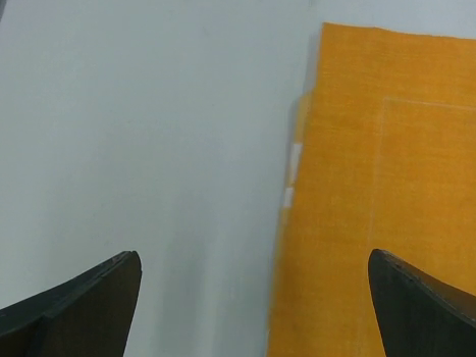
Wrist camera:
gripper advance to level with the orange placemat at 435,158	0.096 meters
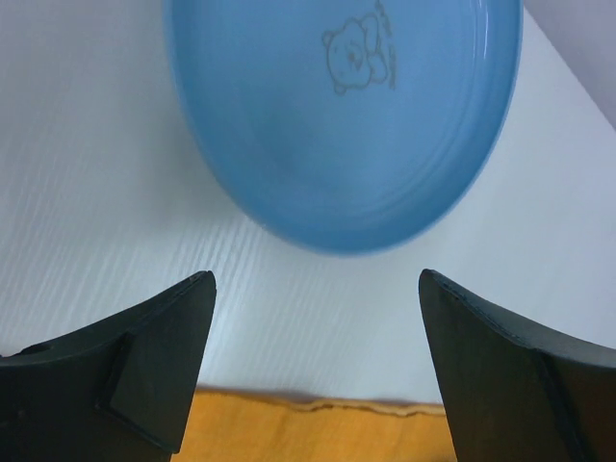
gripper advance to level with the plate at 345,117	0.095 meters
